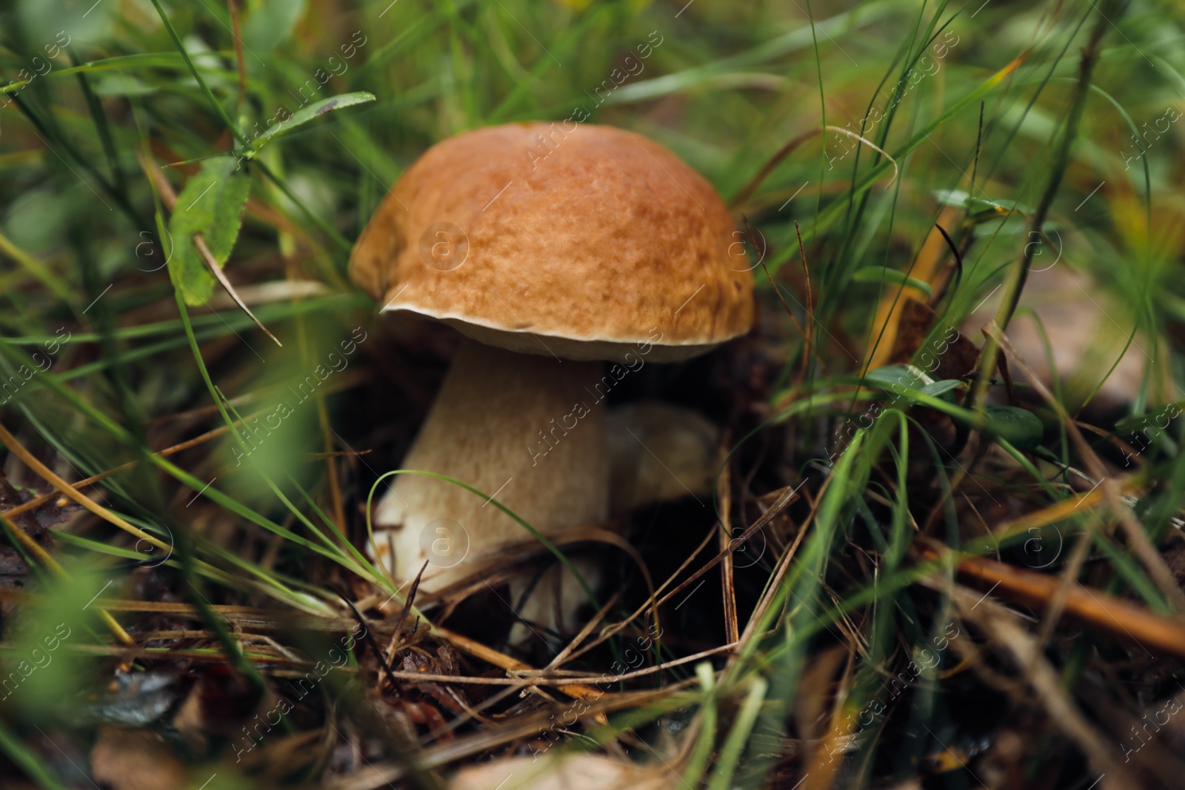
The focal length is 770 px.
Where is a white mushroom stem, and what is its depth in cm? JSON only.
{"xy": [503, 460], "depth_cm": 18.7}
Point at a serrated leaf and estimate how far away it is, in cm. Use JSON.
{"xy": [207, 219], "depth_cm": 16.3}
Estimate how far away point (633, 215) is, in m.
0.16
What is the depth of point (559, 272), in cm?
14.9
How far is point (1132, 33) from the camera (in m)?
0.21
